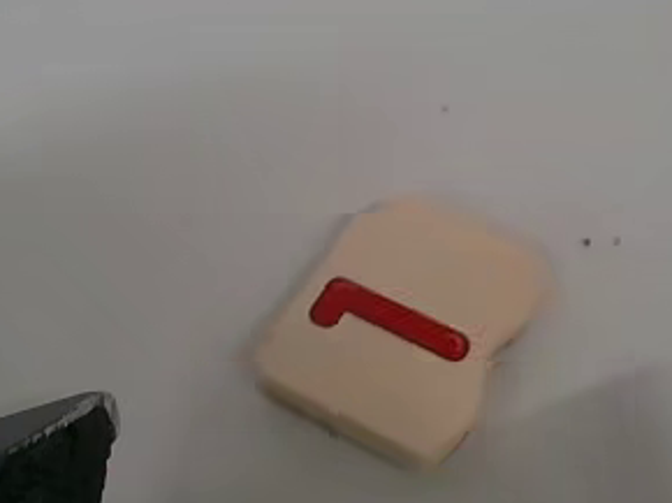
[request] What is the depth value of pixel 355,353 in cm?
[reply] 11.7cm
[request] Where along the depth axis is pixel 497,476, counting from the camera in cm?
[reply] 10.9cm
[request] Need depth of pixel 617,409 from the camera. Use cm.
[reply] 11.5cm
